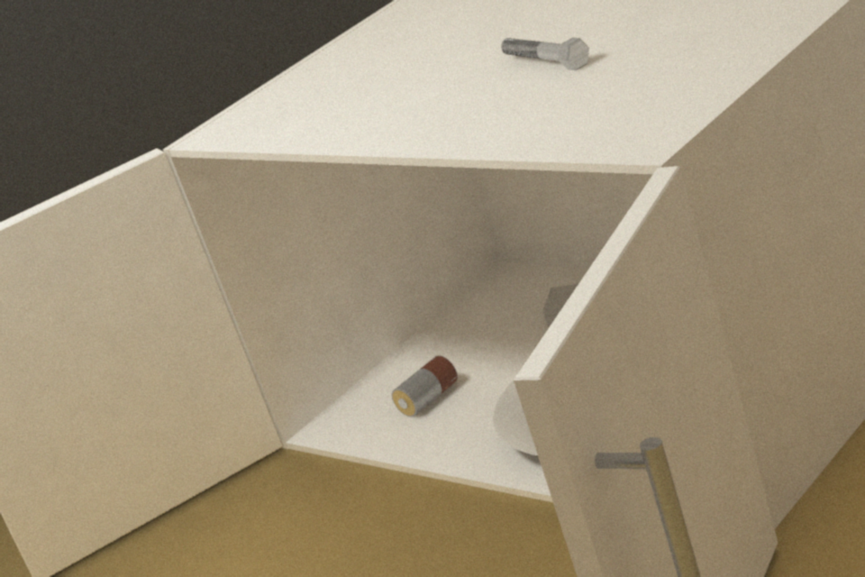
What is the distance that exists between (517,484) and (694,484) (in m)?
0.271

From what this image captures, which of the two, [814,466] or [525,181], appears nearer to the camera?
[814,466]

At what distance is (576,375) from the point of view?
80.7 centimetres

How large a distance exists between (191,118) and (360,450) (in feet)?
2.149

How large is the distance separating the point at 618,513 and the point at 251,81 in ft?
3.591

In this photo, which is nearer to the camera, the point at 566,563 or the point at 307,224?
the point at 566,563

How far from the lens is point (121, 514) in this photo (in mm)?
1289

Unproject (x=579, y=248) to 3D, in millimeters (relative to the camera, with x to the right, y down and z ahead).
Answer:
(126, -34, 1444)

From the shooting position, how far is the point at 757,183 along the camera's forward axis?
3.337 ft

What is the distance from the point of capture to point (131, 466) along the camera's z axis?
1.283m

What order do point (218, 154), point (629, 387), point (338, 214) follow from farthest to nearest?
point (338, 214) → point (218, 154) → point (629, 387)

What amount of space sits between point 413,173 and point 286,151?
0.287 m

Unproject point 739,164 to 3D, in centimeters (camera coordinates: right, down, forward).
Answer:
(18.1, -7.3, 100.1)

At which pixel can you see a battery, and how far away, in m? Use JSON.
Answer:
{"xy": [424, 386], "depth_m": 1.311}

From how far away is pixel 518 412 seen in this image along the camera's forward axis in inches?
49.17

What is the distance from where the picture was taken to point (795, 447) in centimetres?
107.4

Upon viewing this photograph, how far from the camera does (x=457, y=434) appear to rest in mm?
1272

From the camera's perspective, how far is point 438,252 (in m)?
1.457
